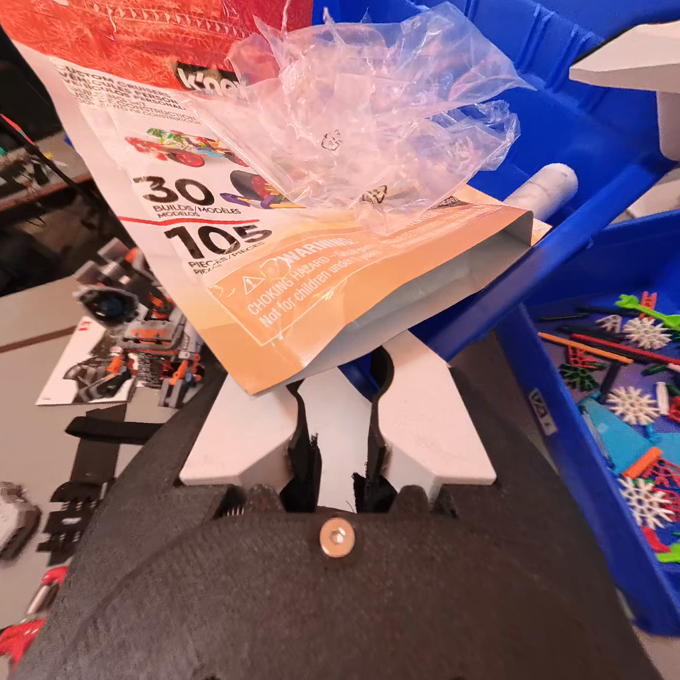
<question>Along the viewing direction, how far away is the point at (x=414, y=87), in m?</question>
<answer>It's roughly 0.168m from the lens.</answer>
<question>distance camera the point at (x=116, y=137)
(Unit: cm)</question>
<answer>11.9cm, roughly.</answer>
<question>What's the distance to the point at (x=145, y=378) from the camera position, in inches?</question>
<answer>It's roughly 15.6in from the lens.</answer>
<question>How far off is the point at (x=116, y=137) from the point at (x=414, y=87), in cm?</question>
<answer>Best guess: 15.9cm.</answer>
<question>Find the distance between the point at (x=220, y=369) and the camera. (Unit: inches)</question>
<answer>It's 14.1in away.</answer>
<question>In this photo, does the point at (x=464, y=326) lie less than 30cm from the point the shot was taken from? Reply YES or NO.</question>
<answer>YES</answer>
